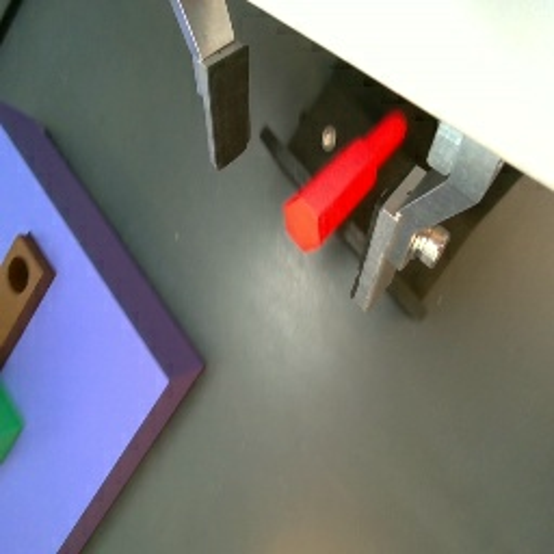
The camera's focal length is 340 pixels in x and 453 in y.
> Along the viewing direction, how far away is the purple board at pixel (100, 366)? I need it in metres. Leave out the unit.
0.219
